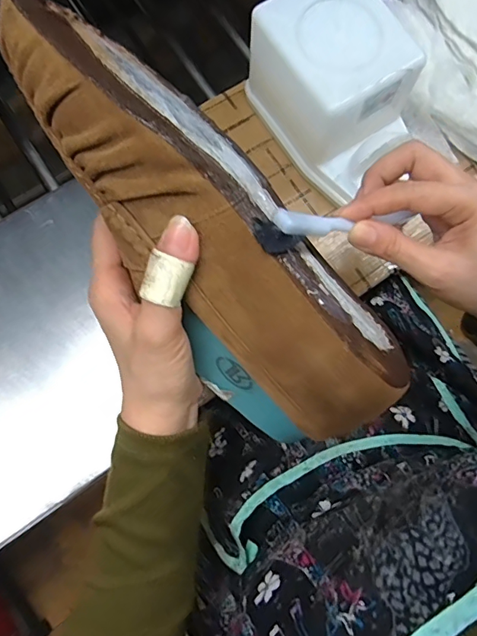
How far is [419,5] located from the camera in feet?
1.372

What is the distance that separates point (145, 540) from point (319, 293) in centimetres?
17.0

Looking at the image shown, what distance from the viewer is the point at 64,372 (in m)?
0.395

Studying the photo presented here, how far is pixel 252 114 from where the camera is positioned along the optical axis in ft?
1.391

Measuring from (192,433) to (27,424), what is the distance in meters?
0.187

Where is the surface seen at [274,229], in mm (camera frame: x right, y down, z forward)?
(18, -43, 218)

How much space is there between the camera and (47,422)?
1.281 feet

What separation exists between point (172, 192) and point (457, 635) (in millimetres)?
209

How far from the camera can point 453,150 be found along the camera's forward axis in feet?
1.351

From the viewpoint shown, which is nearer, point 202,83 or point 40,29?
point 40,29

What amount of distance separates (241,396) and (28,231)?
0.854ft

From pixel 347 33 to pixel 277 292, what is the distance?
0.233 metres

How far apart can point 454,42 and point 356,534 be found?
1.427 feet

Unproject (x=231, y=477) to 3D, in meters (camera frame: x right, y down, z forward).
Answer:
(-0.005, 0.125, 0.373)

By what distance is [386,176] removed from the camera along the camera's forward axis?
26.3 cm

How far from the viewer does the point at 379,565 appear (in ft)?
0.629

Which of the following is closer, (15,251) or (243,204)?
(243,204)

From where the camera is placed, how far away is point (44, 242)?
0.408m

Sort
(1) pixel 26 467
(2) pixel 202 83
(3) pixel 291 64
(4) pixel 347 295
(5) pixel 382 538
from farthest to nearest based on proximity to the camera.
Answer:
(2) pixel 202 83 → (1) pixel 26 467 → (3) pixel 291 64 → (4) pixel 347 295 → (5) pixel 382 538

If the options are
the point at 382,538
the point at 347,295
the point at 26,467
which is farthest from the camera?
the point at 26,467

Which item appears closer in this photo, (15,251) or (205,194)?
(205,194)

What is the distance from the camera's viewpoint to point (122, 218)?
22.3cm

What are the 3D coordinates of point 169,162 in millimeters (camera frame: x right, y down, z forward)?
(-32, -72, 209)
